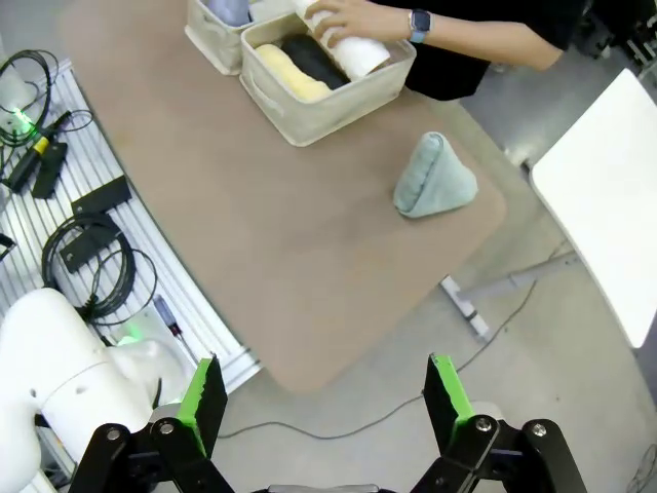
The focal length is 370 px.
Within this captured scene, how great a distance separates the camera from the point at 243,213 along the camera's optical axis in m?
0.638

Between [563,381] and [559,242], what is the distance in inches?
30.97

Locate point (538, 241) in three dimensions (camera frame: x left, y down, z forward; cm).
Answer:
(-114.4, -7.3, 182.5)

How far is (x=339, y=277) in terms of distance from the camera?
2.103 ft

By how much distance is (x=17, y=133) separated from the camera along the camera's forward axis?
688mm

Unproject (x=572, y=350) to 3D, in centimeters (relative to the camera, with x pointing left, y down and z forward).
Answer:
(-137.9, 54.2, 175.9)

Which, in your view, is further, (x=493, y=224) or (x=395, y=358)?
(x=395, y=358)

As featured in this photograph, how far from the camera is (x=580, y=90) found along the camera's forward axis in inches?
90.68

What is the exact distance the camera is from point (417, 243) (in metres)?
0.684

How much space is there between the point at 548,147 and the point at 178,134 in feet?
7.217

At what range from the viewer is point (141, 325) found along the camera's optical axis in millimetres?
680

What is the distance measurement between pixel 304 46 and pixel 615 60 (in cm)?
399.8

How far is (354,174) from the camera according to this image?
2.280 feet

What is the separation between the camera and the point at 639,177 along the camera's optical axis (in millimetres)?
933

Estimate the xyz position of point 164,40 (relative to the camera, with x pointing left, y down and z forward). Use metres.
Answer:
(0.381, -0.496, 0.703)

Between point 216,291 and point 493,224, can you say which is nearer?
point 216,291

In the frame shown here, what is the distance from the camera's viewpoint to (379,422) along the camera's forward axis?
4.937 ft

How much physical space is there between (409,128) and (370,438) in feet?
4.225

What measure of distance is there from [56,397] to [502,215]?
2.740ft

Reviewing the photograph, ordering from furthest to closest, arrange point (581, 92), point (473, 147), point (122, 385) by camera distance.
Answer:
point (581, 92)
point (473, 147)
point (122, 385)

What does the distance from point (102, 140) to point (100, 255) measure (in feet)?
0.975

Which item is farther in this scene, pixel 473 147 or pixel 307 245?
pixel 473 147

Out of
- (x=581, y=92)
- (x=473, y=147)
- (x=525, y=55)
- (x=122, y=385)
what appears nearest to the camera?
(x=122, y=385)
